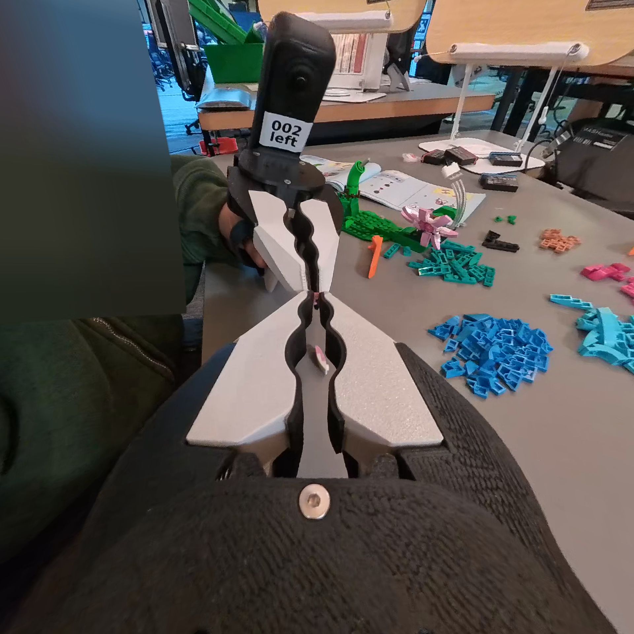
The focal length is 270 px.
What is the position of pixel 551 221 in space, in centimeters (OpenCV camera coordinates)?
(33.1, -13.5, 37.5)

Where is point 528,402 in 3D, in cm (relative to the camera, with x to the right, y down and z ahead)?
(15.3, 6.2, 19.2)

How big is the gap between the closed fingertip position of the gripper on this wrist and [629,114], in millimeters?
2690

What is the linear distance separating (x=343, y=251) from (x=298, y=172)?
0.126 m

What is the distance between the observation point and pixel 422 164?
1.801 ft

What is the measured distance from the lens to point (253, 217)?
17.7 cm

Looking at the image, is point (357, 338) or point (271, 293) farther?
point (271, 293)

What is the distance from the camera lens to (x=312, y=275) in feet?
0.557

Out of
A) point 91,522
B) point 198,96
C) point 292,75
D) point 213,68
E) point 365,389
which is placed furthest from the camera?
point 198,96

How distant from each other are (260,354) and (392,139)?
30.95 inches

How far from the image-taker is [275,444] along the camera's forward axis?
0.230 feet

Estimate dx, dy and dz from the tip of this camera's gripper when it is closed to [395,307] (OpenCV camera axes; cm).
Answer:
(7.8, 0.4, 10.9)

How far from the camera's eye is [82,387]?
0.174 metres

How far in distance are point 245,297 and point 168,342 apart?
93 mm

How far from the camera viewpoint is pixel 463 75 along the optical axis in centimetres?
278.3

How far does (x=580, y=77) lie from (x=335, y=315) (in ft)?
8.100

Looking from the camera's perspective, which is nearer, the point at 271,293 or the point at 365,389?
the point at 365,389

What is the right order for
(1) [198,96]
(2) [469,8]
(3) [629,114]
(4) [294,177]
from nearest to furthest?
1. (4) [294,177]
2. (2) [469,8]
3. (1) [198,96]
4. (3) [629,114]

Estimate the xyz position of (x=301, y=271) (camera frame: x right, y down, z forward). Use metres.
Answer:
(-0.009, -0.027, 0.161)

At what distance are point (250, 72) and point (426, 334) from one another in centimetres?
122.2

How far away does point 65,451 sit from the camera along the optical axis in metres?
0.165

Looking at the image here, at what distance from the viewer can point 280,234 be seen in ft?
0.569

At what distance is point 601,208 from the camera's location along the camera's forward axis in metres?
0.401

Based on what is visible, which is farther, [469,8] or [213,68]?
[213,68]

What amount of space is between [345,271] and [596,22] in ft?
1.803

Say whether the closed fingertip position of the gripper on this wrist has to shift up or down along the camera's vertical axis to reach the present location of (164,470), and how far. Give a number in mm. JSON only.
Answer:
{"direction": "down", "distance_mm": 48}

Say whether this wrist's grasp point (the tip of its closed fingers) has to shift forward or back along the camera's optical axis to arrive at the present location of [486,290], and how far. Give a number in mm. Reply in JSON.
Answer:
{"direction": "forward", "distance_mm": 124}
